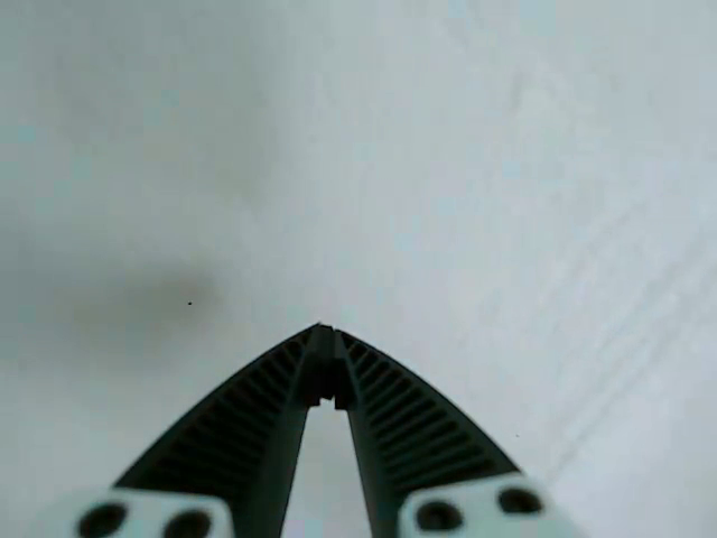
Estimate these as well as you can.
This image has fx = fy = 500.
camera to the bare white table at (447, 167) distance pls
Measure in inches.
5.9 in

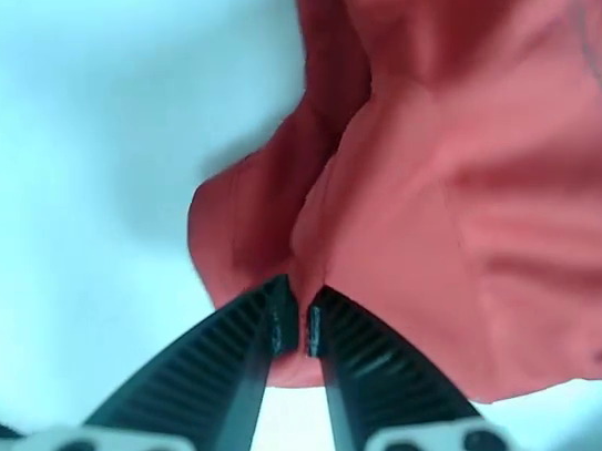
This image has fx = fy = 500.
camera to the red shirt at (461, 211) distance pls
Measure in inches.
7.6 in

